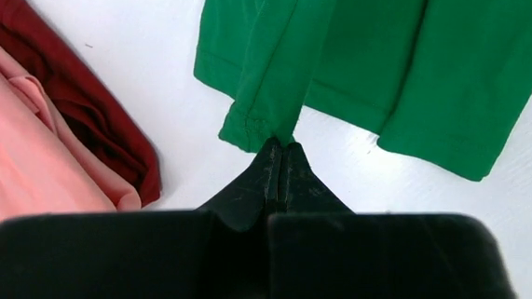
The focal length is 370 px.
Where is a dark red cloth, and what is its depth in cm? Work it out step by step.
Position in the image: (98, 120)
Edges: (58, 109), (96, 77)
Size in the image = sqrt((96 - 58)^2 + (109 - 77)^2) = 50 px
Actual size: about 3.6 cm
Distance = focal length * actual size / size in the image = 370 * 3.6 / 50 = 26.6 cm
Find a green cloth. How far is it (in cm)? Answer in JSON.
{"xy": [404, 5], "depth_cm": 22.4}
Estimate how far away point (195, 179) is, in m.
0.311
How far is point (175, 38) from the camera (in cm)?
26.2
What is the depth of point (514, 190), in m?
0.257
